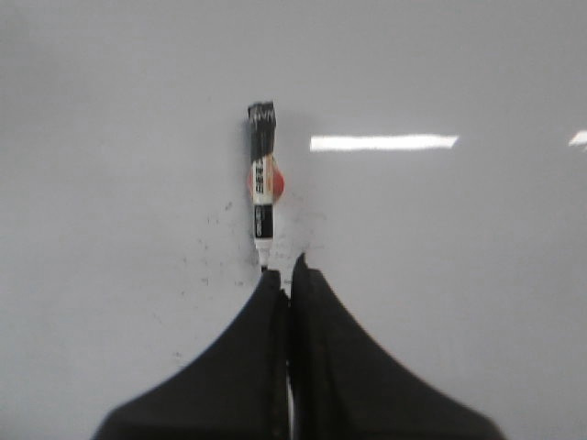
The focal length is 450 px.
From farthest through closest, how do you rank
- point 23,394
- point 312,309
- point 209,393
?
1. point 23,394
2. point 312,309
3. point 209,393

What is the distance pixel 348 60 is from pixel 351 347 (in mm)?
312

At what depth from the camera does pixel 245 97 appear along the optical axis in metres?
0.361

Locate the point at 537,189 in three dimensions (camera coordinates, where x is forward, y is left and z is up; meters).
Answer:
(0.372, -0.200, 0.009)

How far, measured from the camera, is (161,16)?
1.158 ft

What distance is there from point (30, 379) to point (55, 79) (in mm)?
249

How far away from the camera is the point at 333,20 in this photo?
1.167ft

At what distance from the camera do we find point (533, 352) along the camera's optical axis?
38.7 centimetres

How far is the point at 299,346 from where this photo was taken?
100 millimetres

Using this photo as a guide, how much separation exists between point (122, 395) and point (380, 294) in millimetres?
234

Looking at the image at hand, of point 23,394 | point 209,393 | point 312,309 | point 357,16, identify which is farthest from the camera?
point 23,394

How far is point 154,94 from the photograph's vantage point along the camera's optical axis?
35.9 centimetres

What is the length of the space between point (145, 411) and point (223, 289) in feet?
1.061

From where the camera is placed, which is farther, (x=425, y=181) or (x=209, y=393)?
(x=425, y=181)

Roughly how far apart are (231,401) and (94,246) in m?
0.345

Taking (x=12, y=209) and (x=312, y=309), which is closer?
(x=312, y=309)

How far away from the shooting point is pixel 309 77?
1.182ft

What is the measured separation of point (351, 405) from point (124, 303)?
35.2 centimetres

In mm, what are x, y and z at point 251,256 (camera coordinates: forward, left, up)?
(373, 35, -47)

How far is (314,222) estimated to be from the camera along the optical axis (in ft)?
1.220

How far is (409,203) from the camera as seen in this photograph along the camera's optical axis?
372 millimetres

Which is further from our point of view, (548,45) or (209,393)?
(548,45)

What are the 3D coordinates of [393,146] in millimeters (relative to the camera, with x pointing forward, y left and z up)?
(367, -80, 44)
